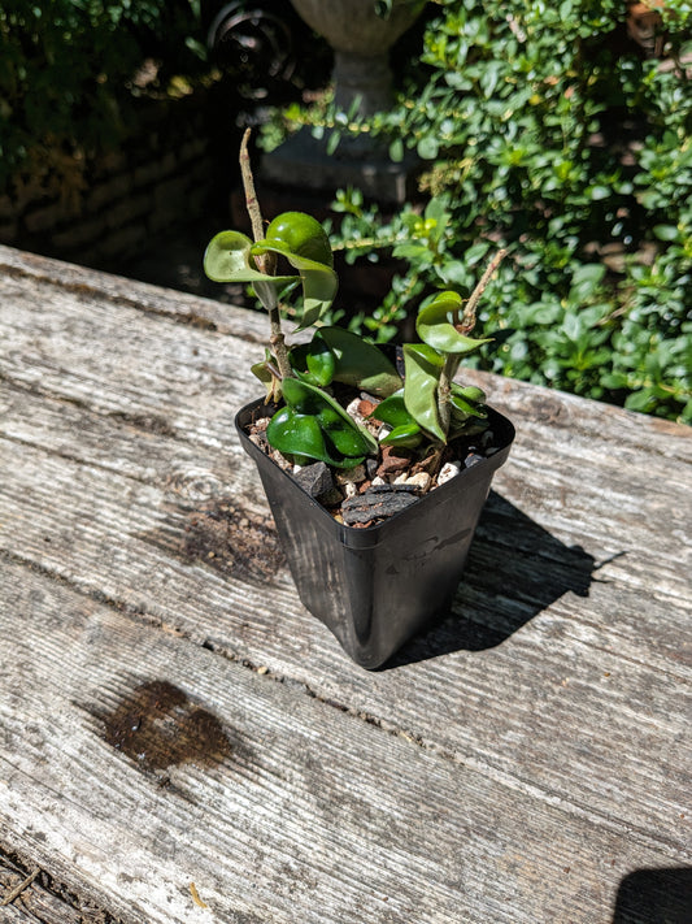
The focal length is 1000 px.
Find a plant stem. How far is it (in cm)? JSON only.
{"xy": [264, 259], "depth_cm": 35.3}
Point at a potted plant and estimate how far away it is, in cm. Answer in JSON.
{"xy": [364, 439], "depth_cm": 38.7}
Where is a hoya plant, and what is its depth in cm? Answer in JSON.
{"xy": [342, 351], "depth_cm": 39.8}
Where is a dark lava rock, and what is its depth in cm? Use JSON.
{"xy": [378, 503], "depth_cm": 37.3}
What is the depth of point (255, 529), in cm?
48.0
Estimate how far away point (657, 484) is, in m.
0.494
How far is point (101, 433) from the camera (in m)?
0.536
